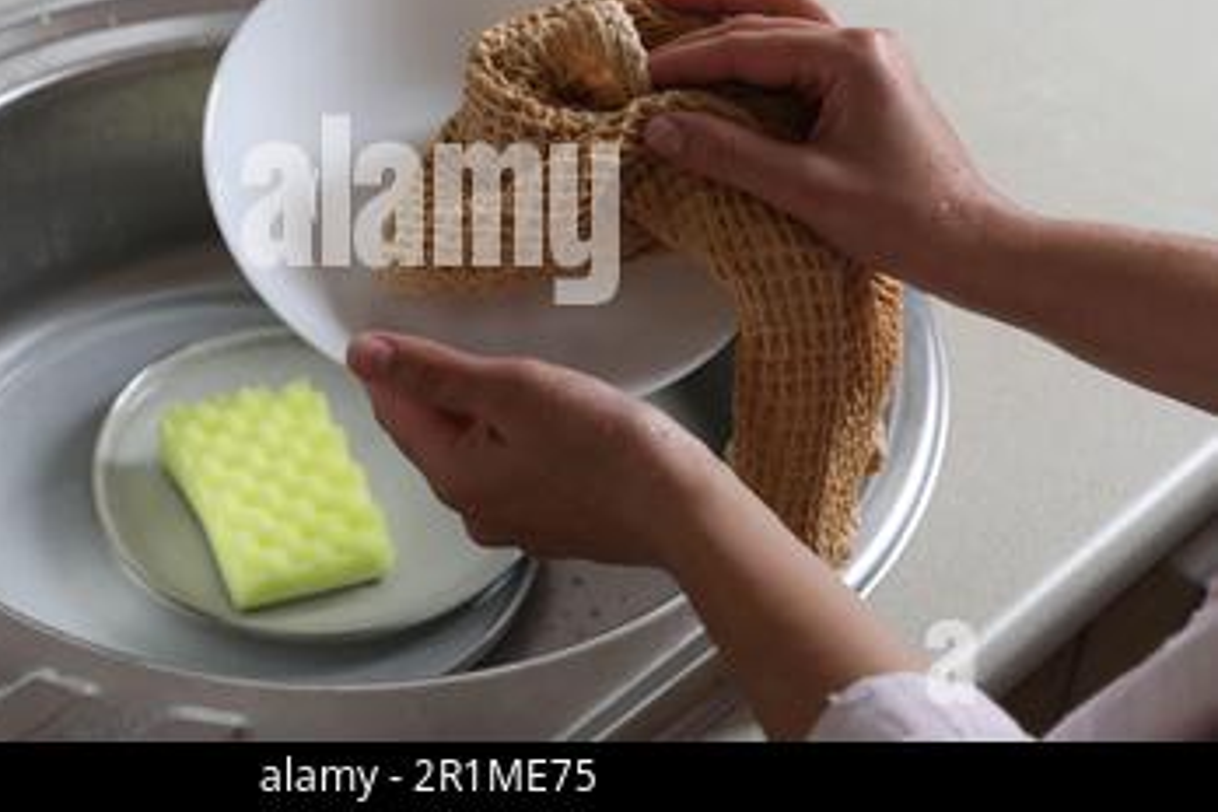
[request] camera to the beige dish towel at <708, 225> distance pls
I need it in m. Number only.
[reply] 1.37
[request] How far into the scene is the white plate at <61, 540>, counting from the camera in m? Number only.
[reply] 1.54
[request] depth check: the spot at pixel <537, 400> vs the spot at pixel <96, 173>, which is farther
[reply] spot at pixel <96, 173>
